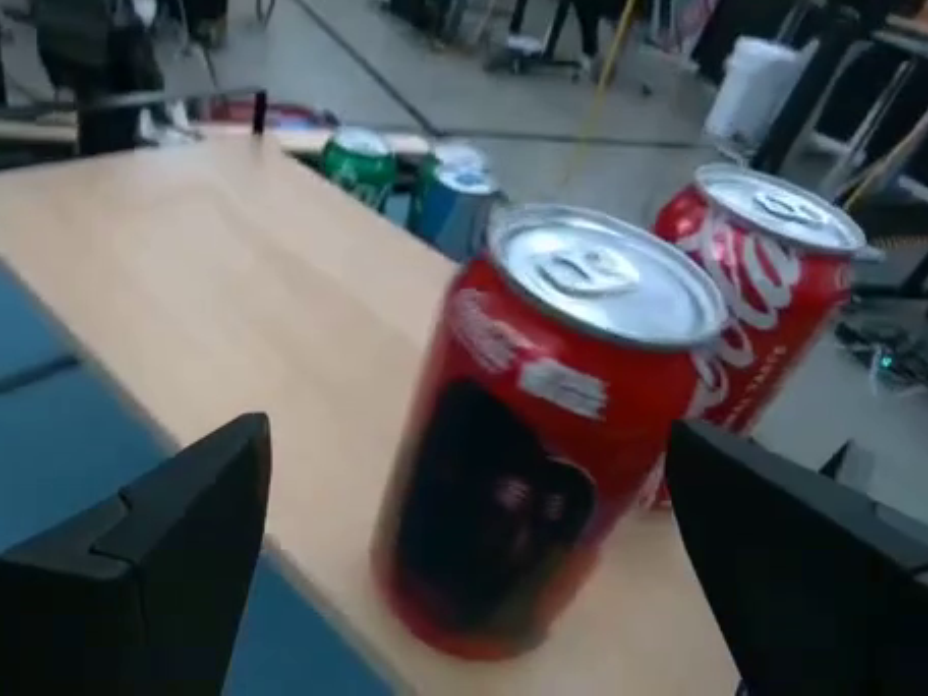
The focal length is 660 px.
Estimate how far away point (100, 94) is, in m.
0.608
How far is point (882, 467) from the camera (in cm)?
195.3
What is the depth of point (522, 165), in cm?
327.1
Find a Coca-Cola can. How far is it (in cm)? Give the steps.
Location: (770, 239)
Endpoints: (654, 229), (809, 345)
Size in the image = sqrt((809 - 654)^2 + (345 - 229)^2) = 194 px
Physical size ≈ 6.0 cm
Distance = focal length * physical size / size in the image = 660 * 6.0 / 194 = 20.4 cm
